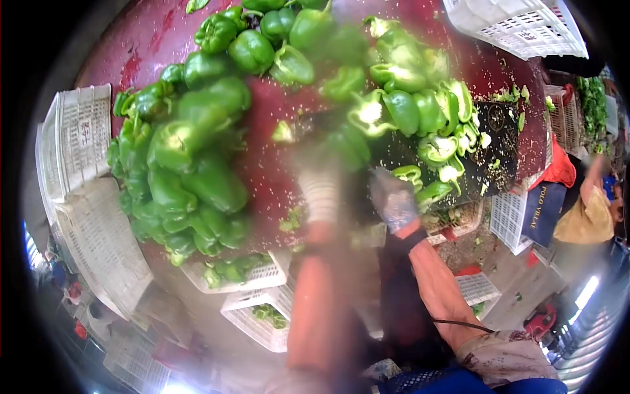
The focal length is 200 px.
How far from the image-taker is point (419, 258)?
1.050ft

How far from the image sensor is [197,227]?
1.130ft

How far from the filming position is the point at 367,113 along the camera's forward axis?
350 mm

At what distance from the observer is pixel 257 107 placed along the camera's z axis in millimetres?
386

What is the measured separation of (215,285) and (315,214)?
653 millimetres

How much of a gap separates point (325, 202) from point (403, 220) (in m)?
0.141

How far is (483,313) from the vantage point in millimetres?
1112

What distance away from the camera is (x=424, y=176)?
46.5 centimetres

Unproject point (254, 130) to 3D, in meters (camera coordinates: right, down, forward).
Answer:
(-0.173, -0.162, 0.404)

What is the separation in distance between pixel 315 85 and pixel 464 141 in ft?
1.194

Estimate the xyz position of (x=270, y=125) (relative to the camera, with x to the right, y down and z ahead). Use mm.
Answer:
(-136, -170, 401)

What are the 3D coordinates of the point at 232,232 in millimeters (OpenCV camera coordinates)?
(-235, 69, 433)

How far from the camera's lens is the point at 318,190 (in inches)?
12.78

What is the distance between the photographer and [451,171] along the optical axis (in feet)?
1.335

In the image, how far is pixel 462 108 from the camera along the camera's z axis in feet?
1.131
